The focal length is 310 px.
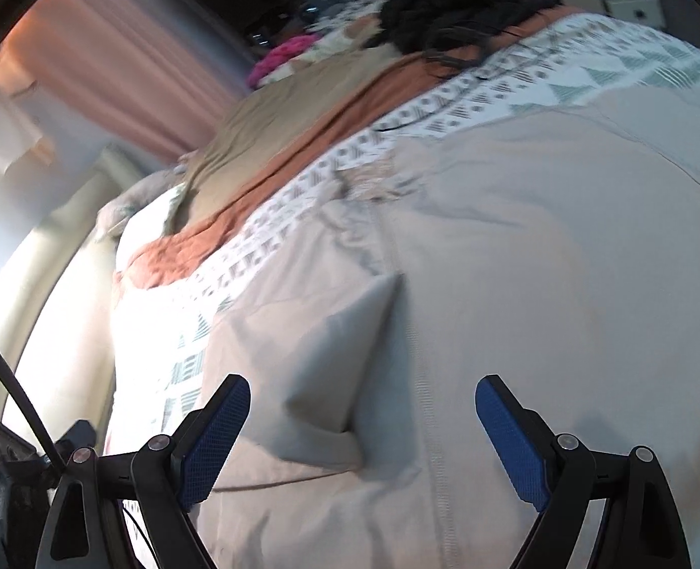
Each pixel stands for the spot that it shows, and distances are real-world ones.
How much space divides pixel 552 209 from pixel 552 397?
0.16 metres

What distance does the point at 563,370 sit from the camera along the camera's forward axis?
0.16 m

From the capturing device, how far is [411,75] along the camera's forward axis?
58.4 cm

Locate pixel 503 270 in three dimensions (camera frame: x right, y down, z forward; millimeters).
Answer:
(117, -11, 228)

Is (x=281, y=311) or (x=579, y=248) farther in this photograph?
(x=281, y=311)

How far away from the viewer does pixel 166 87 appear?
1.09 metres

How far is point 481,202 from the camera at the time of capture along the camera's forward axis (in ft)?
0.96

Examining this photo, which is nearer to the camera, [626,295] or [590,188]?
[626,295]

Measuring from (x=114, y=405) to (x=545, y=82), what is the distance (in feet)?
3.96

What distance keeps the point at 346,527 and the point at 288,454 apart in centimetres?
7.2

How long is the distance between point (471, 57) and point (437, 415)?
0.65 meters

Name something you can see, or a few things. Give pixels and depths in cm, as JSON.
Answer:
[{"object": "jacket", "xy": [565, 254], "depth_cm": 20.0}, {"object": "folded sleeve", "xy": [334, 355], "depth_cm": 24.7}]

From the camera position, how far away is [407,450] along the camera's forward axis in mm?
200

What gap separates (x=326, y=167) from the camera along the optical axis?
0.57m

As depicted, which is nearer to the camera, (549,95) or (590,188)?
(590,188)

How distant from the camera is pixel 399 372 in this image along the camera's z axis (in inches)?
9.51

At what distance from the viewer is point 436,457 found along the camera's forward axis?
184 mm

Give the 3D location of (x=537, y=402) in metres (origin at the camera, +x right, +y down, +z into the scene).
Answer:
(0.113, 0.071, 0.162)
